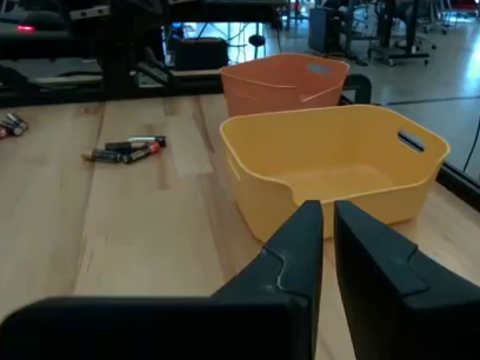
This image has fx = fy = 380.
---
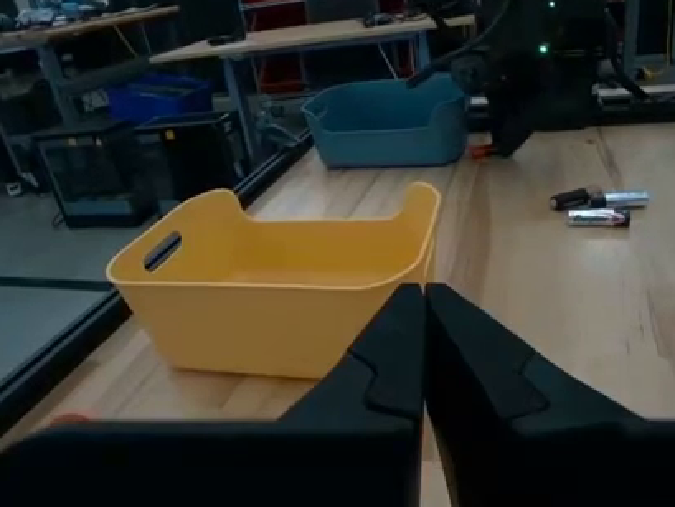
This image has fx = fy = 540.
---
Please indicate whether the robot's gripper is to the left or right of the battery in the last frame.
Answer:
Left
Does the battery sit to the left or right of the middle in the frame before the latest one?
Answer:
Left
